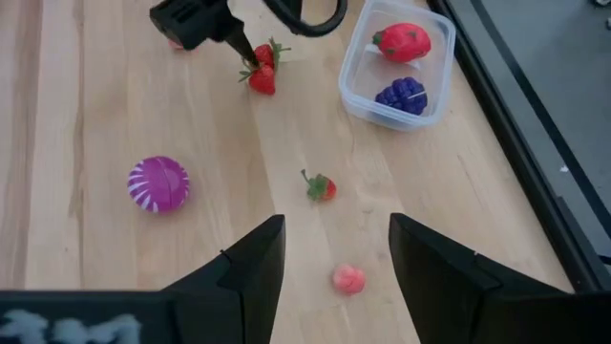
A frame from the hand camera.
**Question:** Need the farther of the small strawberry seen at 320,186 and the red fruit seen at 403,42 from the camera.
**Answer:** red fruit

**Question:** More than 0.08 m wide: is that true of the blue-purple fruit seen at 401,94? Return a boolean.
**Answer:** false

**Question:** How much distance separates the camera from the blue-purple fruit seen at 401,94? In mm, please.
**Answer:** 351

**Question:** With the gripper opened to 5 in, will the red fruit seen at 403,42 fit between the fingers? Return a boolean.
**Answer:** true

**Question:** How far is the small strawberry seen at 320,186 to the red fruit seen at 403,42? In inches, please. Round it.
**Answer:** 8

